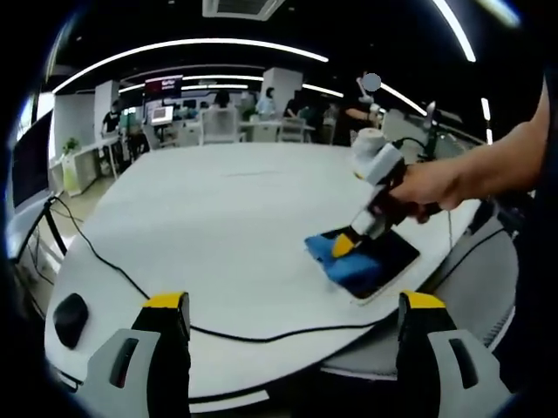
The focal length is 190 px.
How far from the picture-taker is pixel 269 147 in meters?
1.09

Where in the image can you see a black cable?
(132, 282)

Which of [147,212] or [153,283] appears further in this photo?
[147,212]

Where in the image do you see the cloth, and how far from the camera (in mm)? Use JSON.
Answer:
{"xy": [344, 261], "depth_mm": 276}

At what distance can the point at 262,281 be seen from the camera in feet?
0.84

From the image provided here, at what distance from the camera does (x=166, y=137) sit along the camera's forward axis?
2317 mm

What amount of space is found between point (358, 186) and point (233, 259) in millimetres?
535

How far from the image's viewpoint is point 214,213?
393 mm

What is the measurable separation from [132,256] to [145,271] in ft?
0.18

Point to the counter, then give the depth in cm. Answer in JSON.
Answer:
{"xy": [235, 226], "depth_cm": 36.2}

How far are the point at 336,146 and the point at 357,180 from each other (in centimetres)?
85.9

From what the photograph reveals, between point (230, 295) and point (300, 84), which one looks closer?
point (230, 295)

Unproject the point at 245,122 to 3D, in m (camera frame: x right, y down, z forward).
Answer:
(-0.708, -1.492, 2.745)

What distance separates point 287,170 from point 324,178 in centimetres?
14.9

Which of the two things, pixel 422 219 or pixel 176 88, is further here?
pixel 176 88

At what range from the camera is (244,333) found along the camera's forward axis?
181 mm

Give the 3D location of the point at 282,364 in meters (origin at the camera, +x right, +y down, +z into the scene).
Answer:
(-0.006, 0.167, 0.153)

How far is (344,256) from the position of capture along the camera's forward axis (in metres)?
0.28

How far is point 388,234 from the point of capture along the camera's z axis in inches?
15.31

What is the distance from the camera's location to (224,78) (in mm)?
2906
